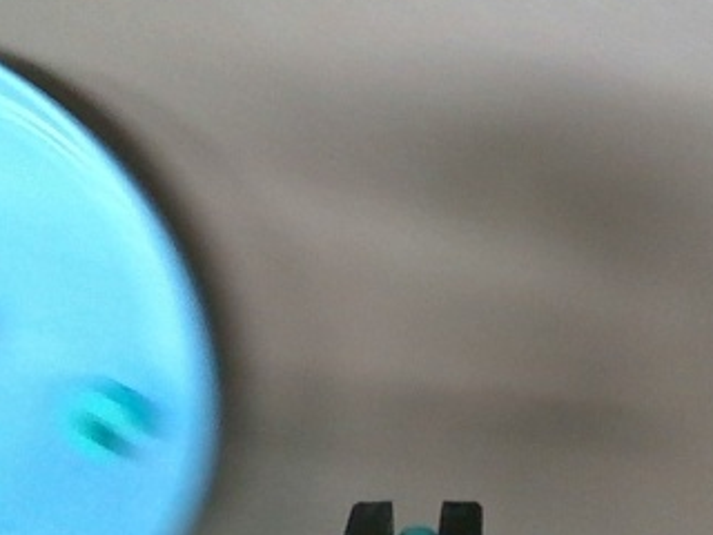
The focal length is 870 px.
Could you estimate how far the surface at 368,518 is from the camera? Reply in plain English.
Around 157 millimeters.

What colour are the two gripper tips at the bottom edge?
Black

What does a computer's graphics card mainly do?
It processes and renders the images shown on the screen.

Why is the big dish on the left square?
It isn't square; its edge is curved.

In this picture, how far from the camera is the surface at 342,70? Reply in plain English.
I'd say 238 millimeters.

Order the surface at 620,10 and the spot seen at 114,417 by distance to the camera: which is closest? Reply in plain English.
The closer one is the surface at 620,10.

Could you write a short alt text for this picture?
A blurry close-up of a round dish with a small object on it, beside a plain surface with soft shadows.

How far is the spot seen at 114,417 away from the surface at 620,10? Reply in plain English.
I'd say 192 millimeters.

